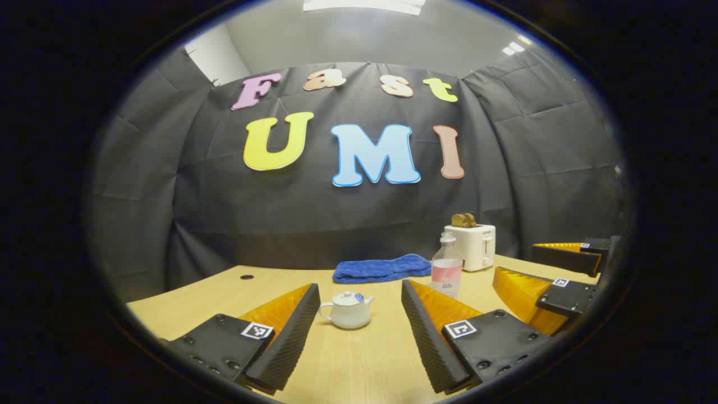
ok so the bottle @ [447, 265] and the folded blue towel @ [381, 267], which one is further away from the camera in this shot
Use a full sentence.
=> Seen from the camera, of the bottle @ [447, 265] and the folded blue towel @ [381, 267] the further one is the folded blue towel.
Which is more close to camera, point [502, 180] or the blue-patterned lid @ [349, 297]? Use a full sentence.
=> Comparing point [502, 180] and the blue-patterned lid @ [349, 297], the smaller distance from the camera belongs to the blue-patterned lid @ [349, 297].
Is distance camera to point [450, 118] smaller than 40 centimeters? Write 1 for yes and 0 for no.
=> 0
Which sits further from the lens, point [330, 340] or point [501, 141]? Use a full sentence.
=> As for point [501, 141] and point [330, 340], the farther away is point [501, 141].
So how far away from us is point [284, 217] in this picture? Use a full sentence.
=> The camera sees point [284, 217] at a depth of 70.1 centimeters.
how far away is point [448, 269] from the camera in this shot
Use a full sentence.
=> The image puts point [448, 269] at a depth of 28.1 centimeters.
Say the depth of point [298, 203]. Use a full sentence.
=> The camera sees point [298, 203] at a depth of 70.9 centimeters.
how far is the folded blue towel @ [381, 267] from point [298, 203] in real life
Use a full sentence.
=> The vector from point [298, 203] to the folded blue towel @ [381, 267] has a length of 43.6 centimeters.
